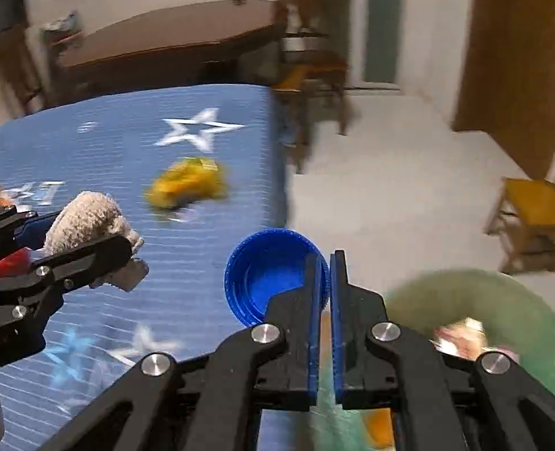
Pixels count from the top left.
Input: Checking: how far is pixel (x=368, y=238) from my camera right now?
Output: 134.4 centimetres
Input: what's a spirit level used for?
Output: it's used to check whether a surface is perfectly horizontal or vertical.
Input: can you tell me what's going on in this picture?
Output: a black gripper is holding up a round blue object near a table with a blue star-patterned cloth and a pale green container, with wooden furniture in the background.
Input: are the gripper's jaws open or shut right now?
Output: pretty much closed
Input: how much behind the bin at (x=512, y=306) is pixel (x=80, y=20)
Output: 152.9 centimetres
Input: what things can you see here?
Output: there's a round blue object, black gripper fingers, a blue cloth with white stars, a yellow item, a pale green round container and some wooden furniture.
Input: How far is the blue bottle cap at (x=270, y=283) from me, looking through this camera?
Output: 14.7 centimetres
Input: Is pixel (x=398, y=191) further back in the scene than pixel (x=244, y=153)? (yes/no)
Output: Yes
